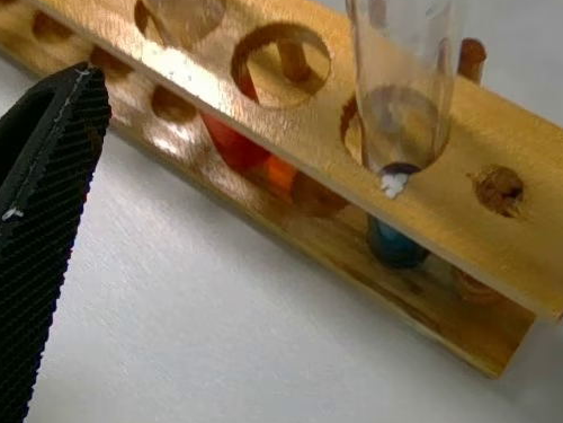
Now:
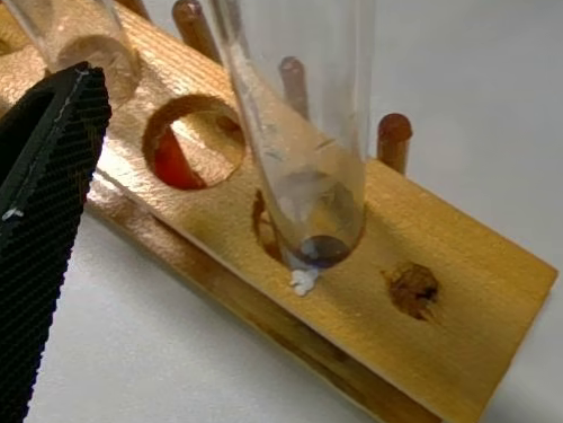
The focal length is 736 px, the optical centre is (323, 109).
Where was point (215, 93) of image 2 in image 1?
[298, 20]
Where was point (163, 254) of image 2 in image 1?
[237, 198]
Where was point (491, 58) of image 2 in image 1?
[548, 8]
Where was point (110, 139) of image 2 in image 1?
[200, 65]
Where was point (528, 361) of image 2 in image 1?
out of view
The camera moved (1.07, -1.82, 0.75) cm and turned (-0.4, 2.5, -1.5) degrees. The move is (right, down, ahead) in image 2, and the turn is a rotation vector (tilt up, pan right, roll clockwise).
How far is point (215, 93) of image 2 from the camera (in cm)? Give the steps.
In image 1: (298, 20)
Lens distortion: small
With the camera's turn undone = (298, 20) rotated by (0.4, -2.5, 1.5) degrees = (268, 14)
Parallax in y = 14 - 93 = -79 px
Pixels from centre = 14 - 109 = -95 px
Depth = (focal length * move down - pixels from centre * move ahead) / parallax = (736 * (-1.82) - (-95) * 0.75) / (-79) = (-1339.52 - (-71.25)) / (-79) = -1268.27 / (-79) = 16.1 cm
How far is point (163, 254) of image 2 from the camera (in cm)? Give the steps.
In image 1: (237, 198)
Lens distortion: small
With the camera's turn undone = (237, 198) rotated by (0.4, -2.5, 1.5) degrees = (202, 191)
Parallax in y = 191 - 254 = -63 px
Pixels from centre = 191 - 109 = 82 px
Depth = (focal length * move down - pixels from centre * move ahead) / parallax = (736 * (-1.82) - 82 * 0.75) / (-63) = (-1339.52 - 61.5) / (-63) = -1401.02 / (-63) = 22.2 cm
